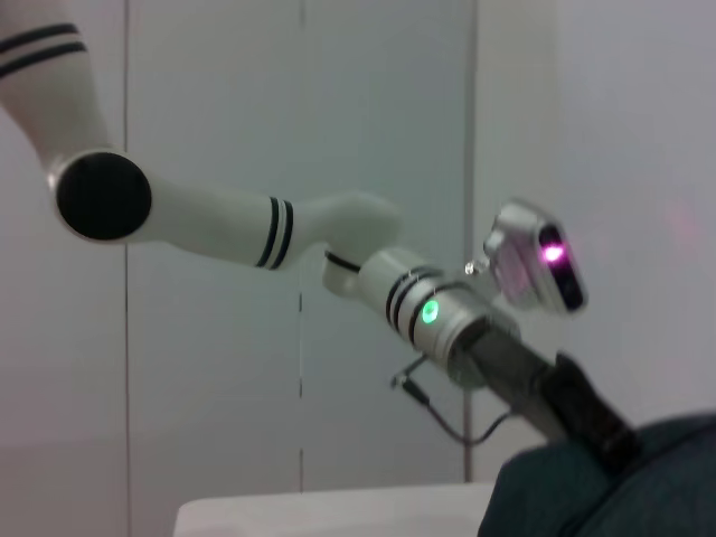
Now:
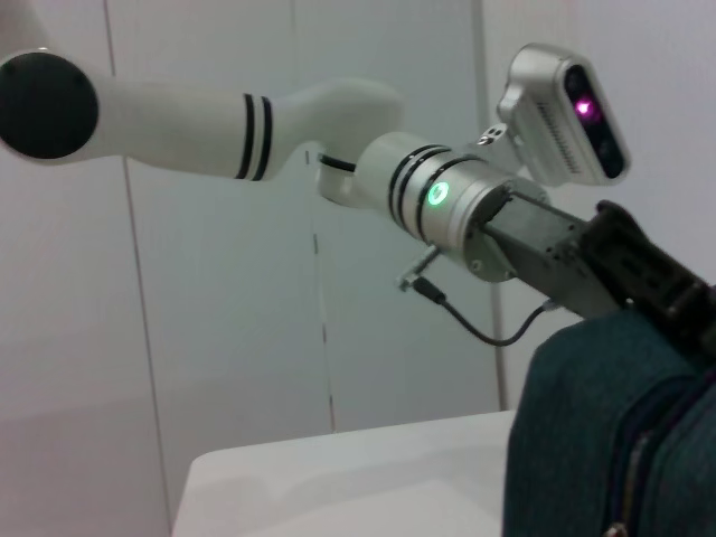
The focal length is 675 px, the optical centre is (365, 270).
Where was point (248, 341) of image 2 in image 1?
[227, 390]
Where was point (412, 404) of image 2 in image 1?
[378, 467]
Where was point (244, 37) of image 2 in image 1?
[257, 106]
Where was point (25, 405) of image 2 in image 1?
[0, 432]
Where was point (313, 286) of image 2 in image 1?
[296, 343]
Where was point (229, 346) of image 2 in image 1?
[208, 393]
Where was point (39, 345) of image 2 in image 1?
[22, 374]
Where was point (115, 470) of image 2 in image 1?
[80, 506]
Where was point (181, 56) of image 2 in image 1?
[197, 116]
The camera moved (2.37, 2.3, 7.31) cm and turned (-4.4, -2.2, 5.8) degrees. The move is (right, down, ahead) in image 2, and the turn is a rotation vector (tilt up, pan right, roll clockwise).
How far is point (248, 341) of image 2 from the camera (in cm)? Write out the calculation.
Same point in image 1: (227, 390)
Lens distortion: small
Without the rotation = (227, 390) rotated by (4.4, 2.2, -5.8) degrees = (265, 348)
Disparity in x = 265 - 248 = 17 px
Pixels from centre = 265 - 365 = -100 px
Depth = (focal length × move right - pixels from centre × move ahead) / disparity = (675 × 2.37 - (-100) × 7.31) / 17 = (1599.75 - (-731)) / 17 = 2330.75 / 17 = 137.1 cm
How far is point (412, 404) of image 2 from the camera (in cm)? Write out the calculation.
Same point in image 1: (378, 467)
Lens distortion: small
Without the rotation = (378, 467) rotated by (4.4, 2.2, -5.8) degrees = (420, 409)
Disparity in x = 420 - 412 = 8 px, too small to triangulate
Depth by eye ≈ 141.8 cm
